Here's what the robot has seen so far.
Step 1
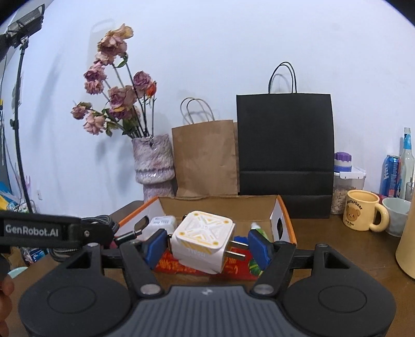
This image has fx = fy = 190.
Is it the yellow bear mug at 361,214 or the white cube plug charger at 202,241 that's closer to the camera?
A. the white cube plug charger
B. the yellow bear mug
A
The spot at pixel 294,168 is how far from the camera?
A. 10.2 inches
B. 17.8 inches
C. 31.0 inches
B
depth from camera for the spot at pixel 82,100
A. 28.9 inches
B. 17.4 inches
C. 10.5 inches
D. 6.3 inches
A
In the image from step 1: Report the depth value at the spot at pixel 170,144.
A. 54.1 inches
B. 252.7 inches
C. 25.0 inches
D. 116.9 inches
C
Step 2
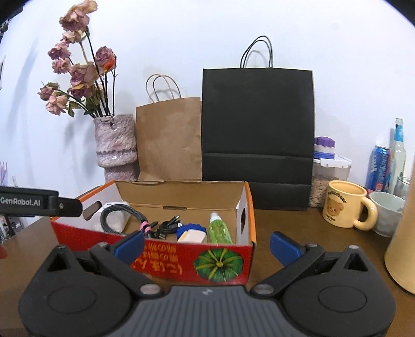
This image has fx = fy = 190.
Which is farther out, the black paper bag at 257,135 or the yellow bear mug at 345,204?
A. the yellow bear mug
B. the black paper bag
B
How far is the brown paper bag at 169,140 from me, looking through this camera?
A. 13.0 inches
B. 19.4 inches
B
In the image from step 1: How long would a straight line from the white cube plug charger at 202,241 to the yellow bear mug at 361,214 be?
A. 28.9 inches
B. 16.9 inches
B
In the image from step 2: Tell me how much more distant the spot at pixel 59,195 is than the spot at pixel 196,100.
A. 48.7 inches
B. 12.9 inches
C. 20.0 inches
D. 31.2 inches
B
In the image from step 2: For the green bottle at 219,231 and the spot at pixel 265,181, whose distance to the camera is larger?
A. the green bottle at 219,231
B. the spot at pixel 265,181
B
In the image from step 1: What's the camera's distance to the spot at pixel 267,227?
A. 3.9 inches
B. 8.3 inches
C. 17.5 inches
C
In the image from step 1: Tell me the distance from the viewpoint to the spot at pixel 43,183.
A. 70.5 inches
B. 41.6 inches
B
